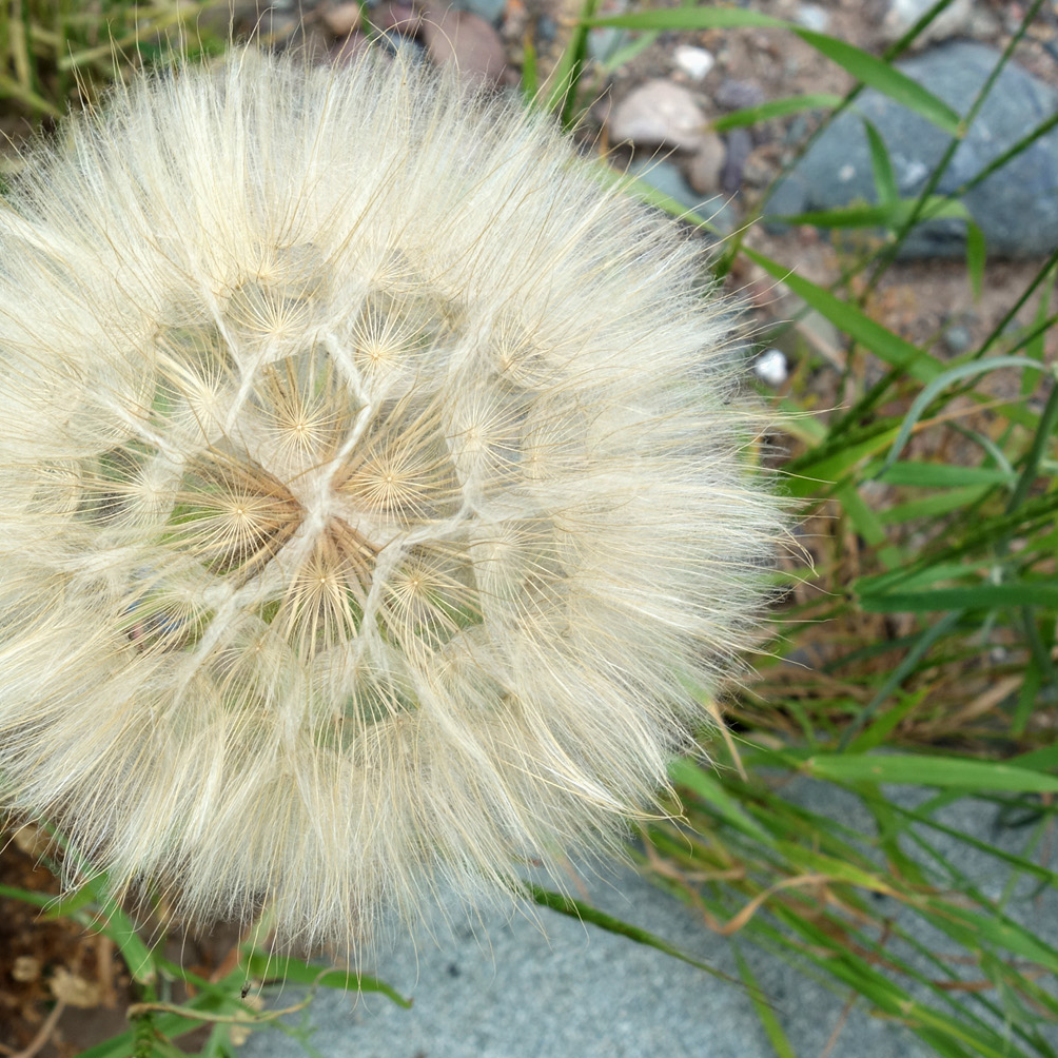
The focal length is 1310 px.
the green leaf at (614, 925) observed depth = 17.5 cm
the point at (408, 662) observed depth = 14.8 cm
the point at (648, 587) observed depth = 15.2 cm
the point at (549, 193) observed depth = 15.7 cm
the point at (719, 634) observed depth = 15.4 cm
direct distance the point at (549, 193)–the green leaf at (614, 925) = 9.6 cm
